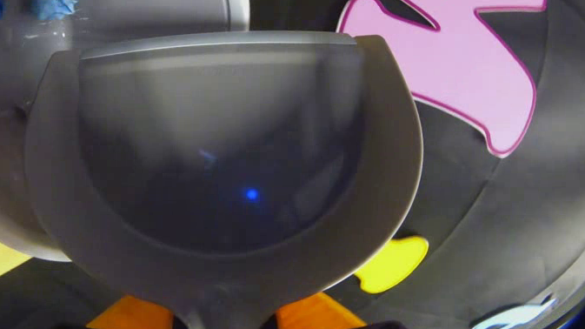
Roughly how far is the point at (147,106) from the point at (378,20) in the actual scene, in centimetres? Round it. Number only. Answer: 31
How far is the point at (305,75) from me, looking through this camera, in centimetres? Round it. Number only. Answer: 15
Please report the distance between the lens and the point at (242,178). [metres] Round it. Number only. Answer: 0.15
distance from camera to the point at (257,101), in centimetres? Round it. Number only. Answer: 15
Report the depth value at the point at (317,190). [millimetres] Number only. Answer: 158
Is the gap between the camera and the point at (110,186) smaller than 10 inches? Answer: yes
